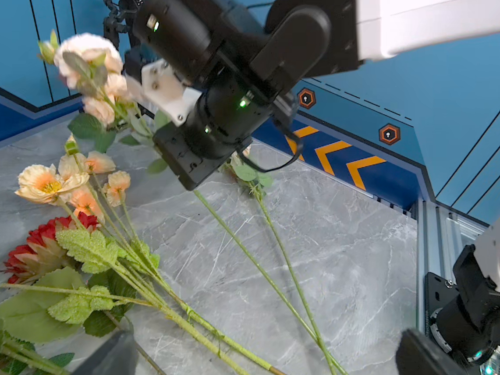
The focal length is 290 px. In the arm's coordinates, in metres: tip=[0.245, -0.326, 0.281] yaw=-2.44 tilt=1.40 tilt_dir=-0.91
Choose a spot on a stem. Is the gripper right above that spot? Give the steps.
Stem: pixel (329, 359)
Where the gripper would land: below the image
Gap right in the image ≈ 0.135 m
Gap up in the image ≈ 0.116 m
Image right, in the arm's axes = (cos(yaw), sin(yaw)) = (cos(-2.44), sin(-2.44)) = (-0.764, -0.645)
Image up, in the arm's axes = (-sin(yaw), cos(yaw)) = (0.645, -0.764)
Move = gap right * image right + gap up * image up = 0.135 * (-0.764, -0.645) + 0.116 * (0.645, -0.764) = (-0.028, -0.176) m
New position = tip + move = (0.245, -0.326) + (-0.028, -0.176) = (0.217, -0.502) m
Length of the move = sqrt((-0.028)^2 + (-0.176)^2) = 0.178 m
Lined up (within 0.02 m)? 0.178 >= 0.02, so no
